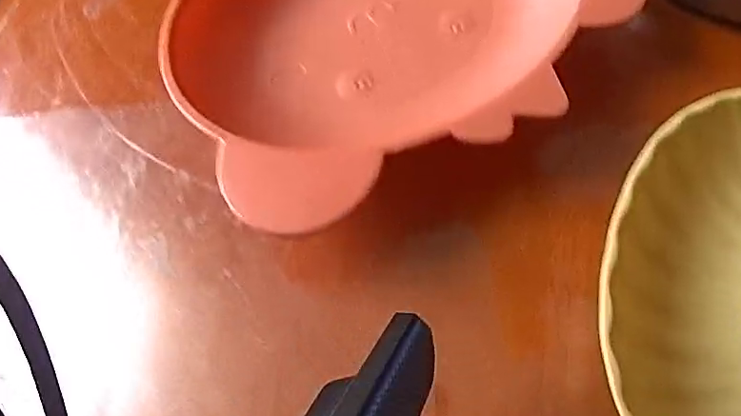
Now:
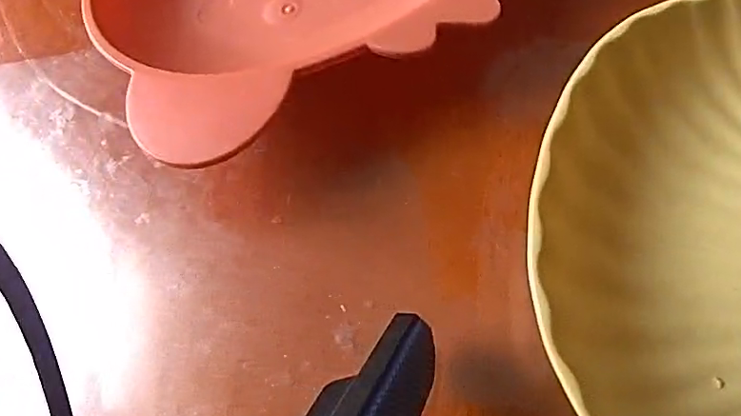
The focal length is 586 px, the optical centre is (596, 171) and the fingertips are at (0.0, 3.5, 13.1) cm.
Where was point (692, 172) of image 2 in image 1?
[730, 249]
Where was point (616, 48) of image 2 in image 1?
[669, 141]
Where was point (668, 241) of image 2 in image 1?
[710, 311]
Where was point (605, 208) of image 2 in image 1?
[658, 283]
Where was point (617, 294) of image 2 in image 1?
[669, 357]
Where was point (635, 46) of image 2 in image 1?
[684, 137]
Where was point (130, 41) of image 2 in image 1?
[212, 106]
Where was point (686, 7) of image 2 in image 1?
[728, 102]
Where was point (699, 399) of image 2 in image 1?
out of view
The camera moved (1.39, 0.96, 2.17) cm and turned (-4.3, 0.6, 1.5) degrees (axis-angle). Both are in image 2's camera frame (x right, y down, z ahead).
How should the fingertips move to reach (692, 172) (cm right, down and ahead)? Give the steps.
In image 1: (730, 249)
Lens distortion: small
With the camera's turn undone = (730, 249) rotated by (4.3, -0.6, -1.5) degrees = (724, 201)
Disparity in x = 724 - 692 = 32 px
Pixels from centre = 724 - 596 = 128 px
Depth = (focal length · move right - pixels from centre · move ahead) / disparity = (586 · 1.39 - 128 · 2.17) / 32 = (814.54 - 277.76) / 32 = 536.78 / 32 = 16.8 cm
Right of the camera = (x - centre x) · depth / focal length = (692 - 596) · 16.8 / 586 = 2.8 cm
Down from the camera = (y - centre y) · depth / focal length = (172 - 171) · 16.8 / 586 = 0.0 cm
Offset = (right, down, depth) - fingertips = (2.8, 0.0, 16.8) - (0.0, 3.5, 13.1) = (2.8, -3.5, 3.7) cm
Between the fingers? no
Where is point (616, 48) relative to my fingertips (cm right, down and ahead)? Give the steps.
In image 1: (669, 141)
Lens distortion: small
With the camera's turn undone = (669, 141) rotated by (4.3, -0.6, -1.5) degrees = (662, 95)
Disparity in y = 95 - 48 = 47 px
Pixels from centre = 95 - 171 = -76 px
Depth = (focal length · move down - pixels from centre · move ahead) / disparity = (586 · 0.96 - (-76) · 2.17) / 47 = (562.56 - (-164.92)) / 47 = 727.48 / 47 = 15.5 cm
Right of the camera = (x - centre x) · depth / focal length = (616 - 596) · 15.5 / 586 = 0.5 cm
Down from the camera = (y - centre y) · depth / focal length = (48 - 171) · 15.5 / 586 = -3.3 cm
Offset = (right, down, depth) - fingertips = (0.5, -3.3, 15.5) - (0.0, 3.5, 13.1) = (0.5, -6.8, 2.4) cm
Between the fingers? no
